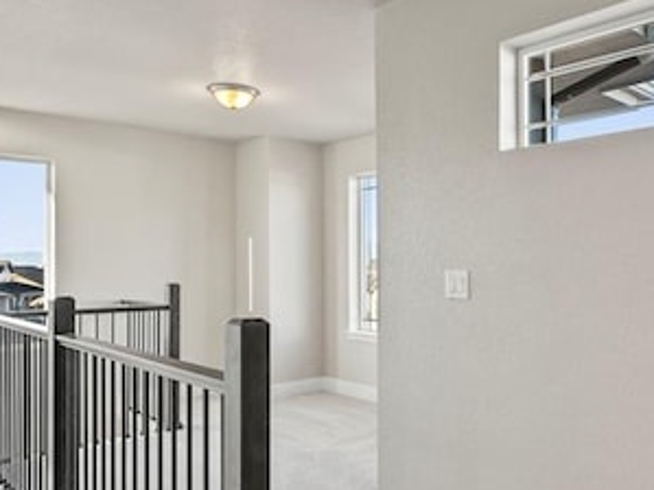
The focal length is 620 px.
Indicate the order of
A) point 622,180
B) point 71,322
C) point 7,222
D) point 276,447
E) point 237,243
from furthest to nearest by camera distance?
point 237,243 > point 7,222 > point 276,447 > point 71,322 > point 622,180

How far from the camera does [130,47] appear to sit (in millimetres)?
3750

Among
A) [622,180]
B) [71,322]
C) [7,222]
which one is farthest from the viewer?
[7,222]

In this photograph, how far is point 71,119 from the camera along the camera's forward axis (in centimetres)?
569

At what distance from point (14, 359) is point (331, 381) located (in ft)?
11.2

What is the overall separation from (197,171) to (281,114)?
143 cm

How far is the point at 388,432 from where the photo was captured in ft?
9.31

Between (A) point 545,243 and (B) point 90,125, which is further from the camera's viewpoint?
(B) point 90,125

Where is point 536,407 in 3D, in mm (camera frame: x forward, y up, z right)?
(2188, -607, 784)

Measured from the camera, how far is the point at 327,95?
179 inches

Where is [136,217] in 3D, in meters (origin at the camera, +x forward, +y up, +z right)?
(5.99, 0.24, -1.63)

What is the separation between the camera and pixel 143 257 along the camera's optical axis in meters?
6.00

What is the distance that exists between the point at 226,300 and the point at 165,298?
62 cm

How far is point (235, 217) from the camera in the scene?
21.5 ft

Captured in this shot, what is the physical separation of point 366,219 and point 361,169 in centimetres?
49

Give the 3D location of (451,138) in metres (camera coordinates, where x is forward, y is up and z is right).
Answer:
(2.57, 0.45, 0.54)

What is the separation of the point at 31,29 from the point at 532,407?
313 cm

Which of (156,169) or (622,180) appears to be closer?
(622,180)

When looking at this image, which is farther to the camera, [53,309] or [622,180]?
[53,309]

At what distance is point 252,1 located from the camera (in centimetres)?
298

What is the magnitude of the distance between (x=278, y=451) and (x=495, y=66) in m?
2.93

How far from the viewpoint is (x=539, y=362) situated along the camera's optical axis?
2186mm

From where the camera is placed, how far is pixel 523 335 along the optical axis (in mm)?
2244
